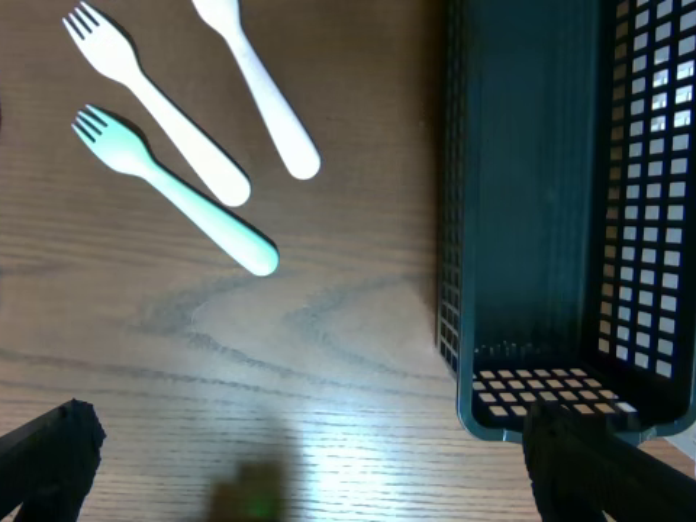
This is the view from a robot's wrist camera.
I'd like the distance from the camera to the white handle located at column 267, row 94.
About 297 millimetres.

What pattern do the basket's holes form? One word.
Grid

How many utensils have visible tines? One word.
Two

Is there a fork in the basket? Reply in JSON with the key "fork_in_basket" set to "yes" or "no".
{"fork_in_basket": "no"}

